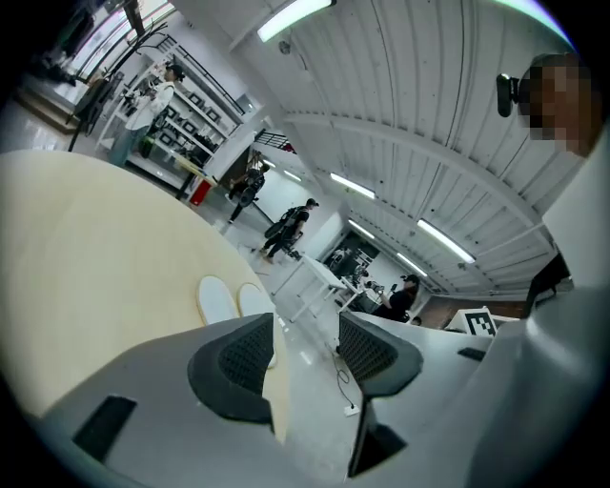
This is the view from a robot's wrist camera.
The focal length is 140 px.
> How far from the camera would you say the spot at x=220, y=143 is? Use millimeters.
approx. 2610 millimeters
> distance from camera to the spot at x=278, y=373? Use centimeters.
approx. 28.2 centimeters
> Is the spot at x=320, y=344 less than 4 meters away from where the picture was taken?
yes
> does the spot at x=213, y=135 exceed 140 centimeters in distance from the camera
yes
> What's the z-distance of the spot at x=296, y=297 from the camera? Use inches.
approx. 108.4 inches
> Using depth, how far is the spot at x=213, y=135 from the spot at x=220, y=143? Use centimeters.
approx. 27.5 centimeters
